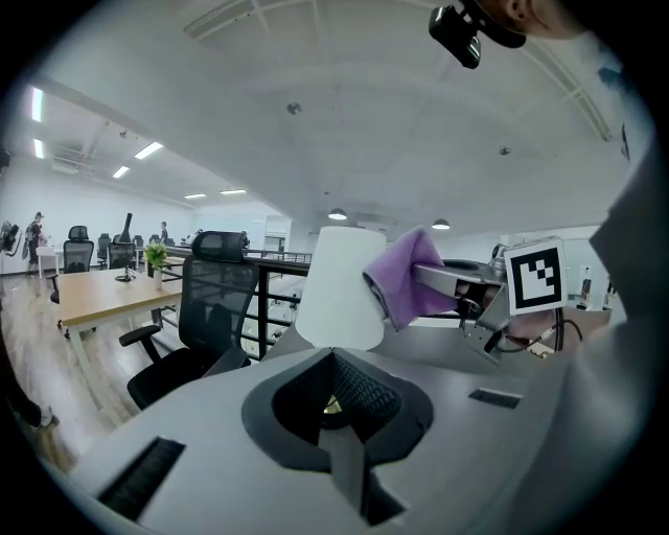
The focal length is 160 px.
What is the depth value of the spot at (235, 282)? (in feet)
2.4 feet

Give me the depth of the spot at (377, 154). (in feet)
9.7 feet

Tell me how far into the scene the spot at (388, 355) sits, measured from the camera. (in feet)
1.7 feet

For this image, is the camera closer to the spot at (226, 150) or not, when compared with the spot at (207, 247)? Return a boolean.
false

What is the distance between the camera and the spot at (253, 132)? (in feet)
6.4 feet

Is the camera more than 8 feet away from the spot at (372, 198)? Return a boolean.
true

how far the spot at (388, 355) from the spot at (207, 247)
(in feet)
3.3 feet

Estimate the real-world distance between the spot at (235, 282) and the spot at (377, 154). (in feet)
12.2 feet

